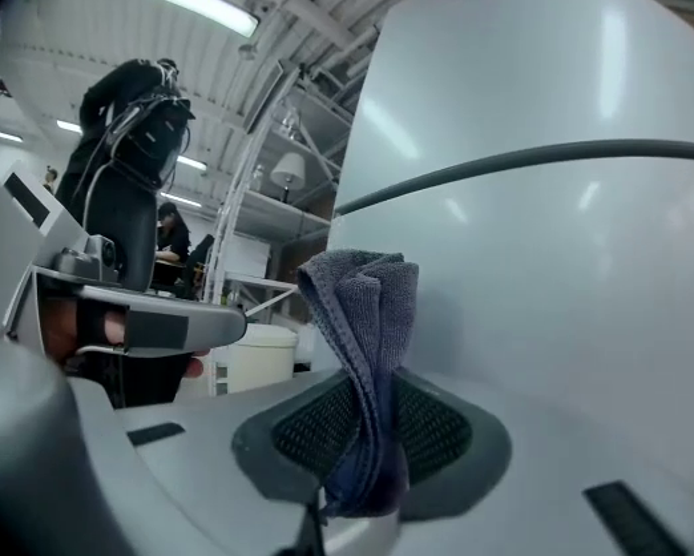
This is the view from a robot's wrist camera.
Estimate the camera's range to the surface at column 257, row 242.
Roughly 1.286 m from the viewpoint.
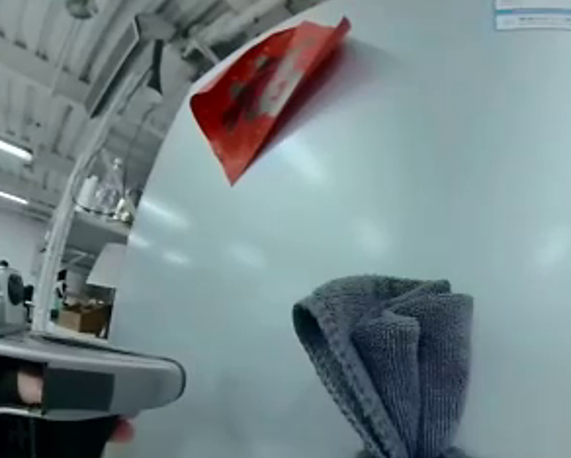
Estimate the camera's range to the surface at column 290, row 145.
Roughly 0.230 m from the viewpoint.
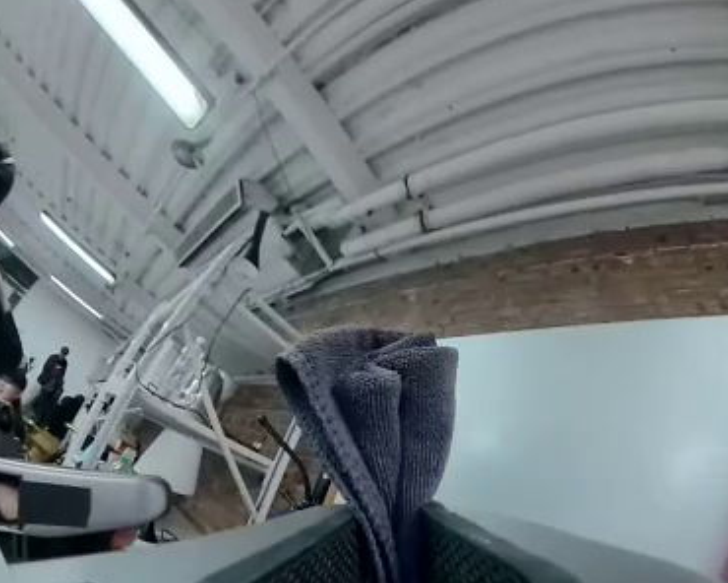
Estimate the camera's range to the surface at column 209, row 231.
Roughly 1.949 m from the viewpoint.
